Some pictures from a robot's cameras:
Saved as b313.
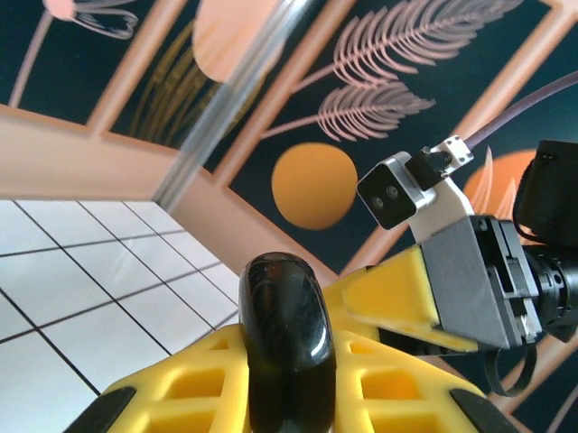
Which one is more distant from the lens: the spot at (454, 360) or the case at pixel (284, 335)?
the spot at (454, 360)

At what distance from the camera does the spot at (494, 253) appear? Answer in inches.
7.0 inches

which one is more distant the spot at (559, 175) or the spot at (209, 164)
the spot at (209, 164)

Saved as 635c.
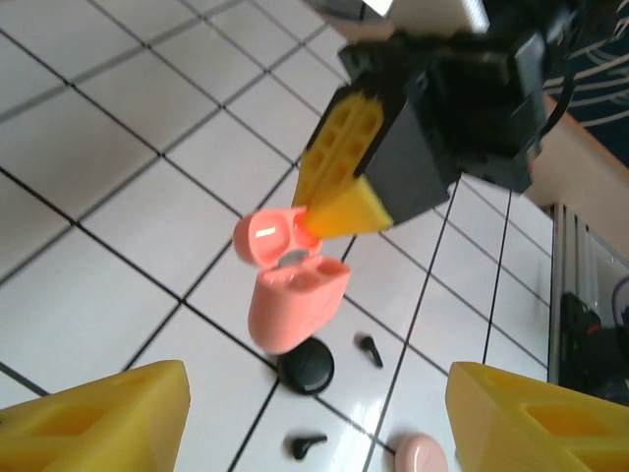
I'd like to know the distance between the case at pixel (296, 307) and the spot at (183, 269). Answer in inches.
8.2 inches

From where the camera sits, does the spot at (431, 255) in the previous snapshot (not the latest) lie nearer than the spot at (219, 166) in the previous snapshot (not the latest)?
yes

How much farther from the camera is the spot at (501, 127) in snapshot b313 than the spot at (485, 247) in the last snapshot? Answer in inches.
4.2 inches

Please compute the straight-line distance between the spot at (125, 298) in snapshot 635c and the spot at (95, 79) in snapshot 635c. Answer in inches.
8.5 inches

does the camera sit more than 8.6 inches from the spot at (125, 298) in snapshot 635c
yes

